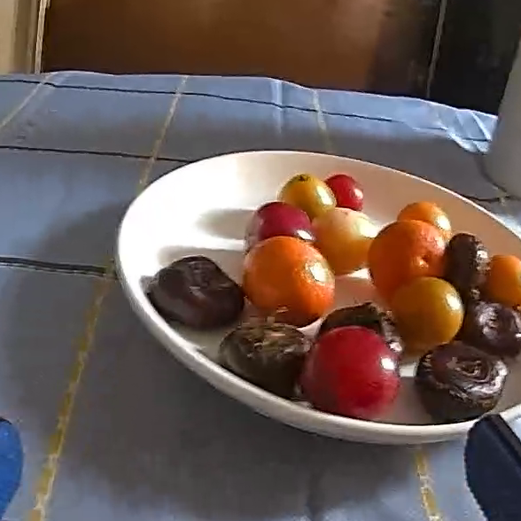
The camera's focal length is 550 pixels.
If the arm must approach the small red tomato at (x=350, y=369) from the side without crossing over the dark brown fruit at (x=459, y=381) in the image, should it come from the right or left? left
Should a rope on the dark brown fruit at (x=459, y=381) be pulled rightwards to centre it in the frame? no
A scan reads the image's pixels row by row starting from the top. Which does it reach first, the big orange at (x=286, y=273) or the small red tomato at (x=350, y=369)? the big orange
